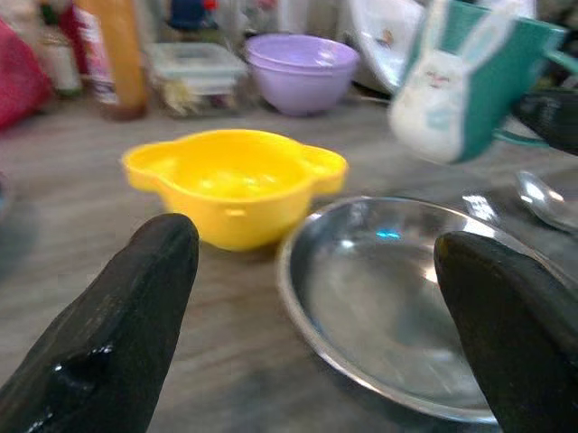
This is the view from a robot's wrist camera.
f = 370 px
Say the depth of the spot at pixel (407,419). The camera sees the spot at pixel (407,419) at a depth of 16.0 cm.
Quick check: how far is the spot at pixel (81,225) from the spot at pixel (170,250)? From the spot at pixel (81,225) to the spot at pixel (170,250) it is 21.5 cm.
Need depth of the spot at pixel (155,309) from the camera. The spot at pixel (155,309) lies at roughly 7.0 cm from the camera.
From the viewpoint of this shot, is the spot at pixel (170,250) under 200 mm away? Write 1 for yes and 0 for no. 1
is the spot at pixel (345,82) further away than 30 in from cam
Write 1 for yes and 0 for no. 0
